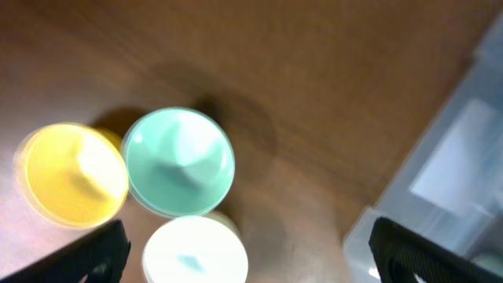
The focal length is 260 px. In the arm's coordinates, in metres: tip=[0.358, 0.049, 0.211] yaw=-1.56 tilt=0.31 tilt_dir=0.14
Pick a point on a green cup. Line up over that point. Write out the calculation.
Green cup: at (177, 148)
Going straight down, the gripper lands at: (259, 143)
Gap right in the image ≈ -0.101 m
Gap up in the image ≈ -0.008 m
Image right, in the arm's axes = (cos(yaw), sin(yaw)) = (cos(-1.56), sin(-1.56)) = (0.011, -1.000)
Image up, in the arm's axes = (-sin(yaw), cos(yaw)) = (1.000, 0.011)
Move = gap right * image right + gap up * image up = -0.101 * (0.011, -1.000) + (-0.008) * (1.000, 0.011) = (-0.009, 0.101) m
New position = tip + move = (0.358, 0.049) + (-0.009, 0.101) = (0.349, 0.150) m
Distance to move = sqrt((-0.009)^2 + 0.101^2) = 0.101 m
Lined up before moving (within 0.02 m)? 0.101 >= 0.02, so no
